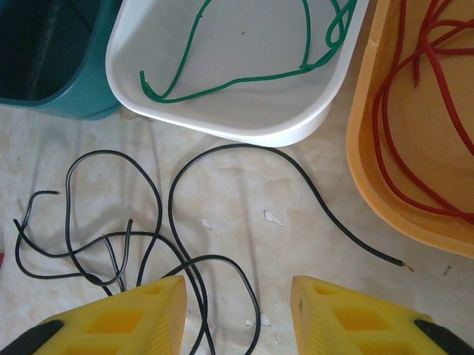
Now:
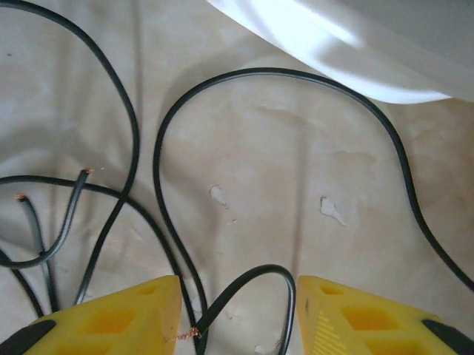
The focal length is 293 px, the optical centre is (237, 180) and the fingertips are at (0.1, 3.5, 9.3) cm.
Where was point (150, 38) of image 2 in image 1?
[160, 149]
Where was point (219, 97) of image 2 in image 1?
[197, 169]
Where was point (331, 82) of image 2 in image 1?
[252, 145]
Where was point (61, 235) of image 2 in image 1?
[124, 262]
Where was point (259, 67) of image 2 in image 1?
[213, 148]
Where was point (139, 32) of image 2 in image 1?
[155, 147]
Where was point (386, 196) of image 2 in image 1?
[303, 201]
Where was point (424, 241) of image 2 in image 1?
[335, 225]
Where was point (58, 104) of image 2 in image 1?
[121, 193]
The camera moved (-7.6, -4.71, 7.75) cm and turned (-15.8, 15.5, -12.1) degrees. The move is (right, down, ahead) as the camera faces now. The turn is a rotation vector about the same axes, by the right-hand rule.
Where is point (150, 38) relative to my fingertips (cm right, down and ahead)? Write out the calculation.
Match in image 1: (160, 149)
Lens distortion: small
Corrected for the turn = (160, 149) rotated by (15.8, -15.5, 12.1) degrees = (75, 24)
Shift in x = 75 − 150 = -75 px
Pixels from centre = 75 − 237 = -162 px
Depth = (focal length × move right − pixels from centre × move ahead) / shift = (293 × (-7.6) − (-162) × 7.75) / (-75) = (-2226.8 − (-1255.5)) / (-75) = -971.3 / (-75) = 13.0 cm
Right of the camera = (x − centre x) × depth / focal length = (150 − 237) × 13.0 / 293 = -3.9 cm
Down from the camera = (y − centre y) × depth / focal length = (38 − 180) × 13.0 / 293 = -6.3 cm
Offset = (right, down, depth) − fingertips = (-3.9, -6.3, 13.0) − (0.1, 3.5, 9.3) = (-4.0, -9.8, 3.7) cm
If I closed now, would that point be between the fingertips? no
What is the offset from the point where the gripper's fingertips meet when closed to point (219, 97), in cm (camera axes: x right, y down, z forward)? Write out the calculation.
Match in image 1: (197, 169)
Lens distortion: small
Corrected for the turn = (197, 169) rotated by (15.8, -15.5, 12.1) degrees = (119, 62)
Shift in x = 119 − 219 = -100 px
Pixels from centre = 119 − 237 = -118 px
Depth = (focal length × move right − pixels from centre × move ahead) / shift = (293 × (-7.6) − (-118) × 7.75) / (-100) = (-2226.8 − (-914.5)) / (-100) = -1312.3 / (-100) = 13.1 cm
Right of the camera = (x − centre x) × depth / focal length = (219 − 237) × 13.1 / 293 = -0.8 cm
Down from the camera = (y − centre y) × depth / focal length = (97 − 180) × 13.1 / 293 = -3.7 cm
Offset = (right, down, depth) − fingertips = (-0.8, -3.7, 13.1) − (0.1, 3.5, 9.3) = (-0.9, -7.2, 3.8) cm
If I closed now, would that point be between the fingertips? no
